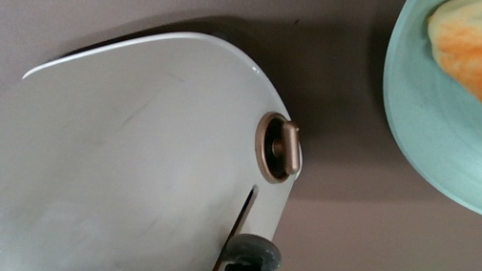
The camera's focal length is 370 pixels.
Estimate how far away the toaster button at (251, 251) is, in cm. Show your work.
True size ≈ 2.3 cm
Edge pixels: (227, 243), (280, 261)
Size in pixels = √((280 - 227)² + (261 - 243)²) = 56 px
Distance from the camera = focal length × true size / size in pixels = 370 × 2.3 / 56 = 15.2 cm
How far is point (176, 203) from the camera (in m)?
0.15
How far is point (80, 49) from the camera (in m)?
0.26
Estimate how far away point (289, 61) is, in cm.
21.3
